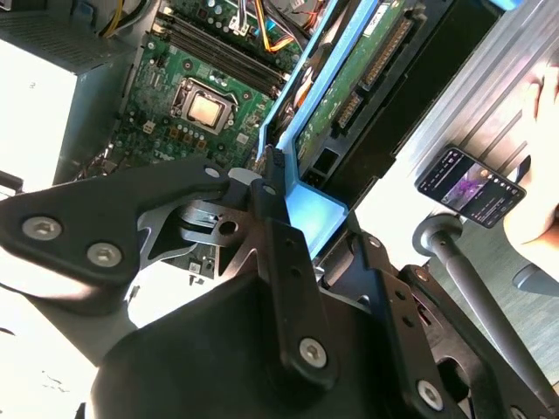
gripper opening for the phone @ x=457, y=181 (centimetres): 8
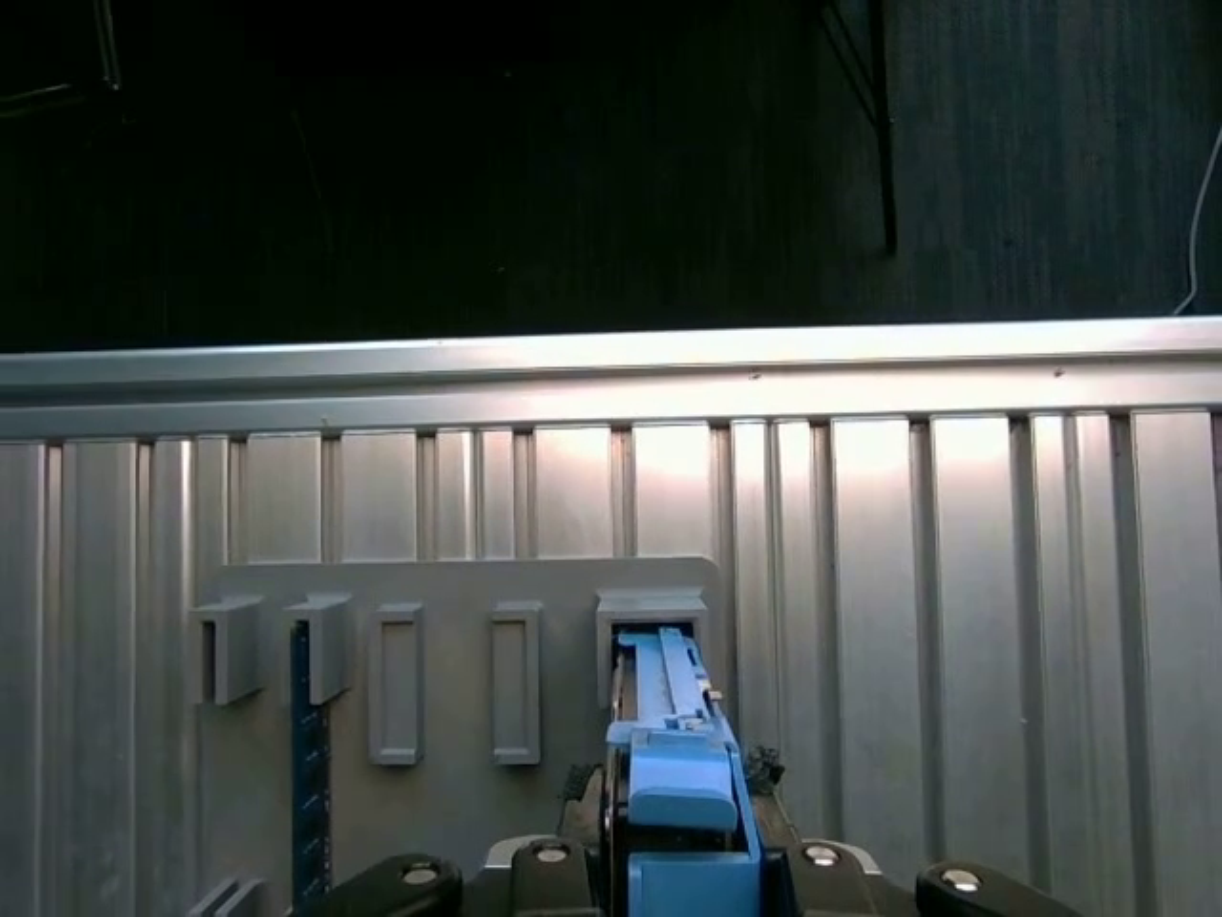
gripper opening for the grey slot holder @ x=516, y=619 (centimetres): 2
